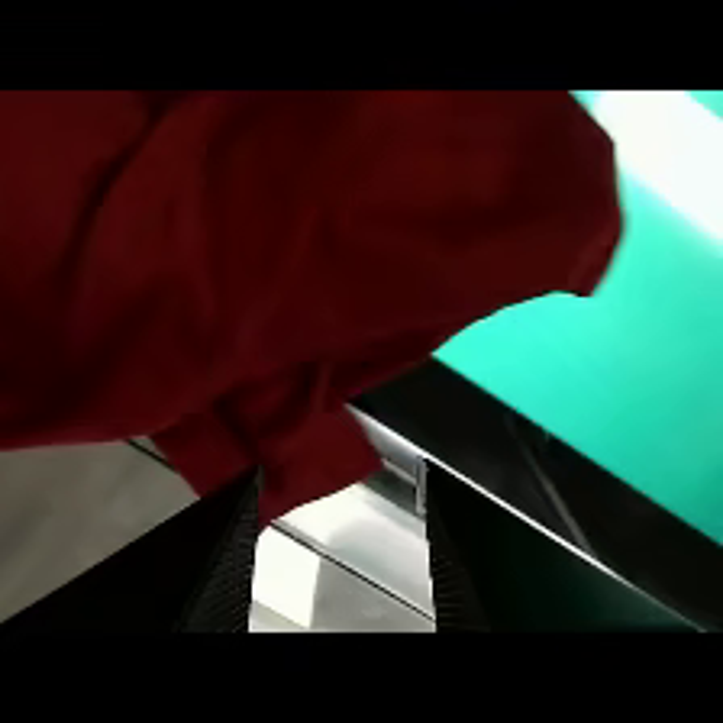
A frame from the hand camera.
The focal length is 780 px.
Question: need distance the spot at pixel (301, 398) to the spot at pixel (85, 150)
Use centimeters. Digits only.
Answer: 14.3

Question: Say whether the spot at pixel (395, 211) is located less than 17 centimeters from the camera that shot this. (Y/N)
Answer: N.

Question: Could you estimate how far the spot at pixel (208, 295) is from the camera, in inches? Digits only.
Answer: 13.5

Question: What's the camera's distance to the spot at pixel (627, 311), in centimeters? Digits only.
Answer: 34.7

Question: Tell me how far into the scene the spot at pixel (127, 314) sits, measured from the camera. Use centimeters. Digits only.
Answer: 34.6

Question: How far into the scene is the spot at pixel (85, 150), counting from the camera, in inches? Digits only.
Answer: 12.9

